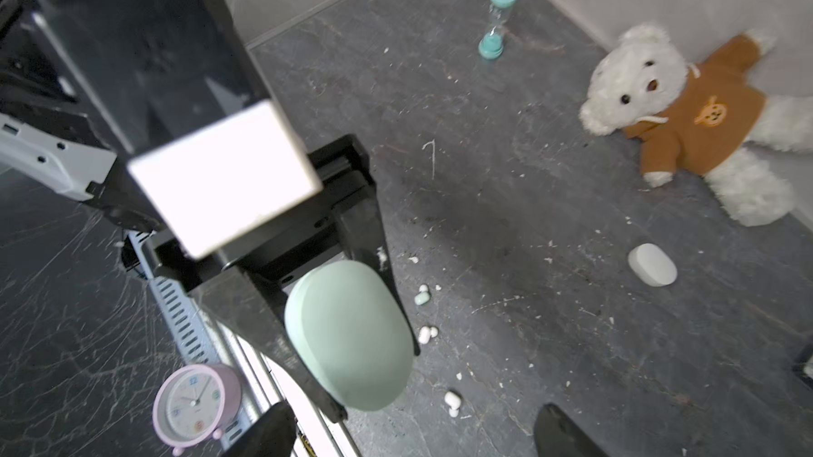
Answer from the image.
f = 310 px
How far left or right should I steer the arm to line up with the small clock near [198, 396] in centimetres?
26.1 centimetres to the left.
I need the approach-axis distance from the fingertips to the small clock near [198, 396]. Give it in centimetres.
19.3 centimetres.
